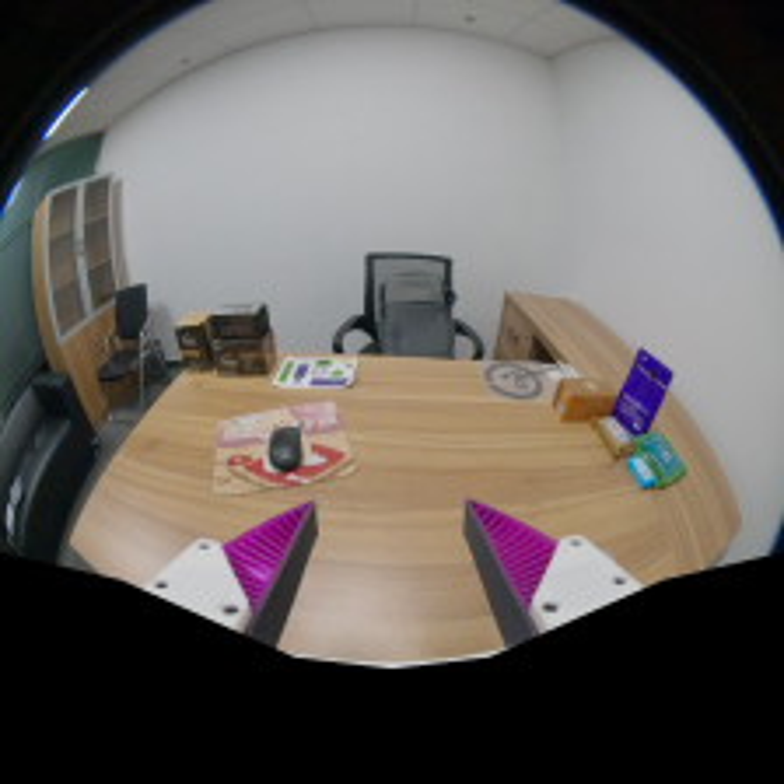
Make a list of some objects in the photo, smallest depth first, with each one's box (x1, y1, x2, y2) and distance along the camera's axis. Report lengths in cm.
black computer mouse: [270, 427, 304, 472]; 50.3 cm
purple box: [612, 350, 672, 438]; 51.4 cm
brown cardboard box: [553, 378, 620, 420]; 58.4 cm
brown cardboard box: [175, 312, 214, 371]; 65.6 cm
brown cardboard box: [214, 329, 276, 374]; 68.5 cm
wooden cabinet: [494, 294, 564, 364]; 128.9 cm
black office chair: [332, 252, 483, 360]; 132.6 cm
black chair: [332, 252, 483, 360]; 138.9 cm

